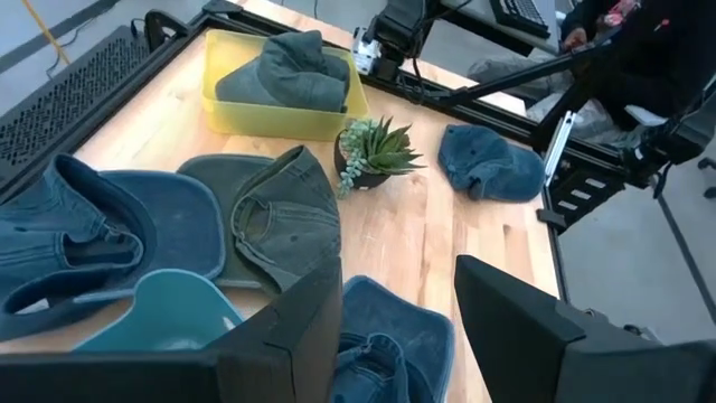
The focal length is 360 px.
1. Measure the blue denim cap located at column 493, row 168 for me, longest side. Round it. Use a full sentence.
Tip to tip, the blue denim cap located at column 493, row 168 measures about 8 inches.
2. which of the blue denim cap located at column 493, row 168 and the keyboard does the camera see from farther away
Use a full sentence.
Checking the blue denim cap located at column 493, row 168 against the keyboard, the farther from the camera turns out to be the keyboard.
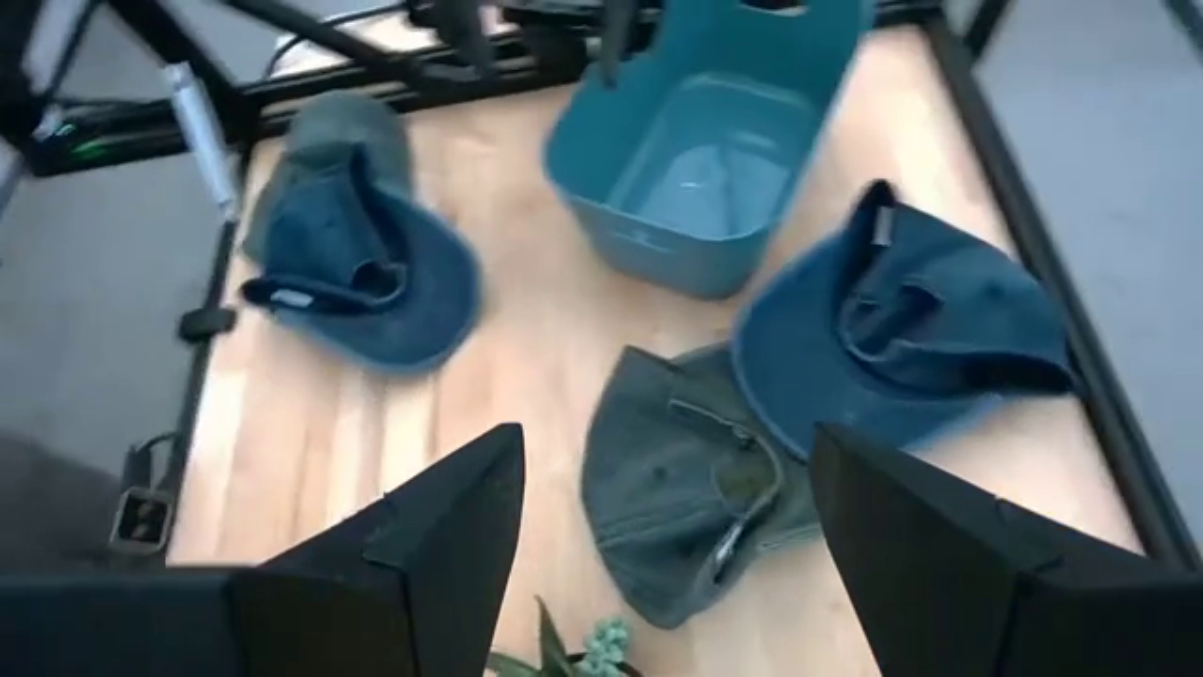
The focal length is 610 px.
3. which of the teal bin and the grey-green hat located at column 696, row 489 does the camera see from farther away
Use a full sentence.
Checking the teal bin against the grey-green hat located at column 696, row 489, the farther from the camera turns out to be the teal bin.
